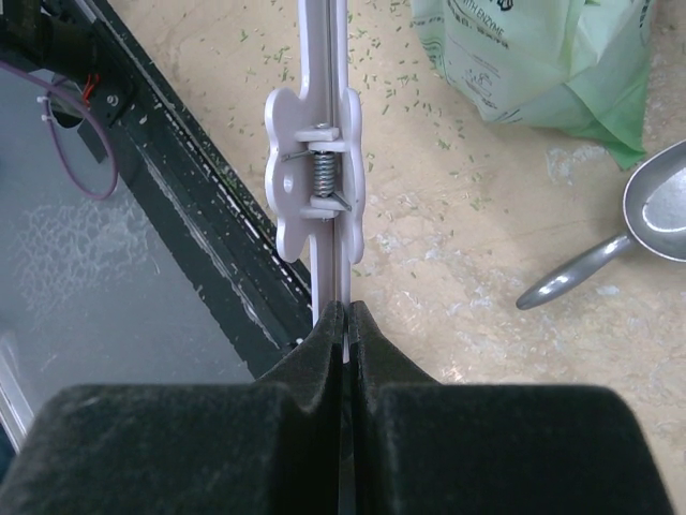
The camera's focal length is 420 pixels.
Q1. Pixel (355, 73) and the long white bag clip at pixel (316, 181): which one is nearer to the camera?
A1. long white bag clip at pixel (316, 181)

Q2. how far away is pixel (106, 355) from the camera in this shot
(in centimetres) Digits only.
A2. 58

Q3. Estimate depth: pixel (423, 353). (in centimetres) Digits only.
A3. 41

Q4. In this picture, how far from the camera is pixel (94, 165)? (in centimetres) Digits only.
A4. 57

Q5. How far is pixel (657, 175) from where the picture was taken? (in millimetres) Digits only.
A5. 315

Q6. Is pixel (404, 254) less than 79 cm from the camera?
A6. yes

